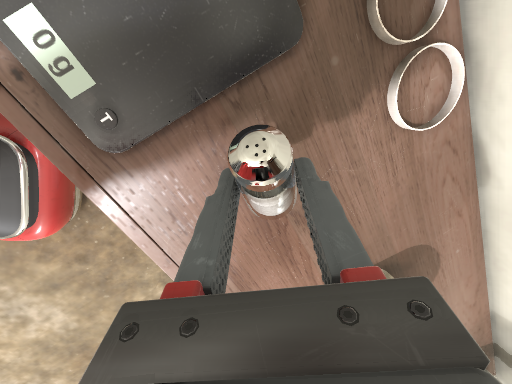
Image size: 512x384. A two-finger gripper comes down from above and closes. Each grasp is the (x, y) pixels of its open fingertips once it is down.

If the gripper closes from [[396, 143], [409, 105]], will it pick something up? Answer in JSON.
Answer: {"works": true}

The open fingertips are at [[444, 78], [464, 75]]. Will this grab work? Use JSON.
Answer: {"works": false, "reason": "blocked"}

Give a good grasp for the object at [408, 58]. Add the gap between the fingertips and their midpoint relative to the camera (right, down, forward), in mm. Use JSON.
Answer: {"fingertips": [[429, 59], [435, 33]], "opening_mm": 25, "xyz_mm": [198, -164, 266]}

